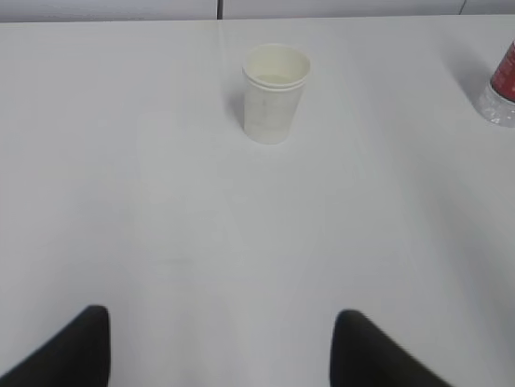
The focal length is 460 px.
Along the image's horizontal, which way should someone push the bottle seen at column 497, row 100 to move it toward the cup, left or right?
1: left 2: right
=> 1
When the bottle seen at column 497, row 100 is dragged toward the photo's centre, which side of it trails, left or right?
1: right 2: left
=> 1
